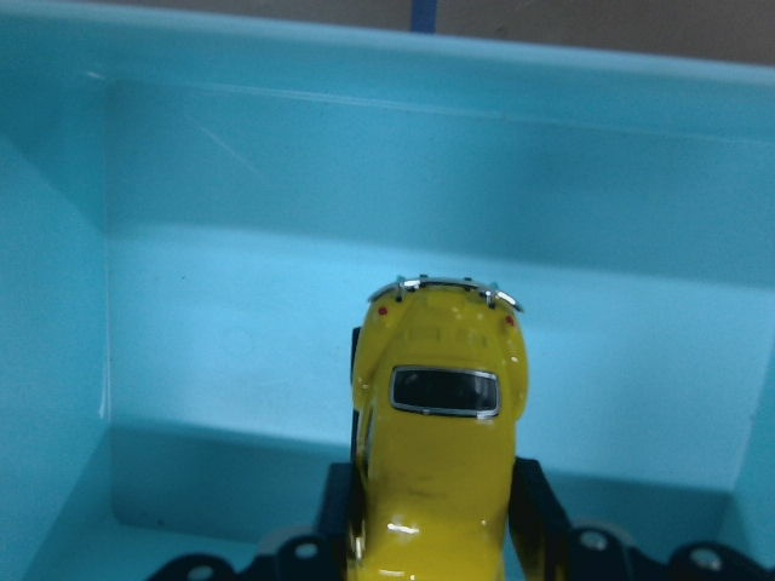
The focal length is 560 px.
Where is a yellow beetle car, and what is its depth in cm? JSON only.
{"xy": [440, 362], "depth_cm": 13.1}
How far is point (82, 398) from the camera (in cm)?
25.4
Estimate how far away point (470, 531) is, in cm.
11.7
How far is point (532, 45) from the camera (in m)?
0.223
